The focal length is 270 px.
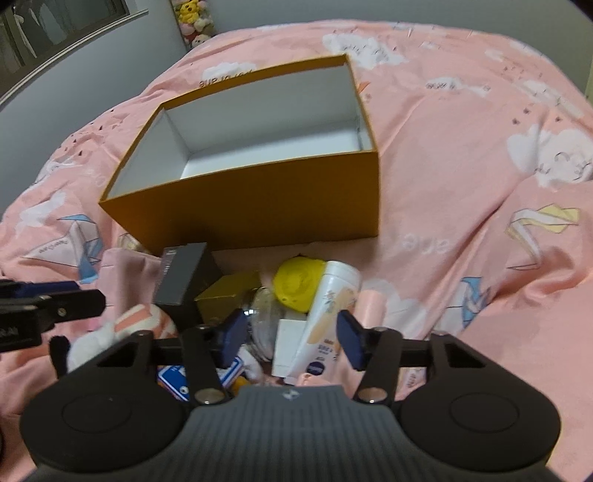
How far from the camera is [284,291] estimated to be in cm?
27.0

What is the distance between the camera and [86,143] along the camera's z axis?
513mm

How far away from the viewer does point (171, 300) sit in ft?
0.72

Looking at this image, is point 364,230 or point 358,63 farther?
point 358,63

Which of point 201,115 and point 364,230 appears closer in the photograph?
point 364,230

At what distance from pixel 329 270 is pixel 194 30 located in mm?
2323

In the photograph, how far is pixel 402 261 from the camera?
0.25m

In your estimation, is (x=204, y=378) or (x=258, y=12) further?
(x=258, y=12)

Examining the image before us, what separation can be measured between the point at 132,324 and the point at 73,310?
0.06 m

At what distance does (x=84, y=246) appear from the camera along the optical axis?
0.31 m

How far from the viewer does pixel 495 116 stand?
0.925 ft

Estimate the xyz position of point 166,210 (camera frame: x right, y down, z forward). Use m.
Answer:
(-0.130, -0.041, 0.265)

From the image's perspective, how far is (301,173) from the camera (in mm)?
214

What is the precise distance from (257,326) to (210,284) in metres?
0.07

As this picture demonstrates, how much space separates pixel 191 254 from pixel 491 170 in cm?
34.1

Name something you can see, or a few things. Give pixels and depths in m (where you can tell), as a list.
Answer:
- glass jar (263,318)
- open orange box (259,207): 0.255 m
- small white box (289,345): 0.238 m
- blue card pack (178,382)
- pink tube (370,307): 0.236 m
- white lotion tube (329,307): 0.231 m

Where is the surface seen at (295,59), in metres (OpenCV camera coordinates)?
(0.007, -0.491, 0.593)

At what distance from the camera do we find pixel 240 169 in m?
0.21
